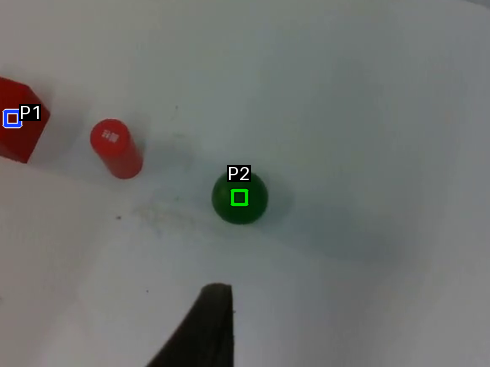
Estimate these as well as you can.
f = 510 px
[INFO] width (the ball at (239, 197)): 4.3 centimetres
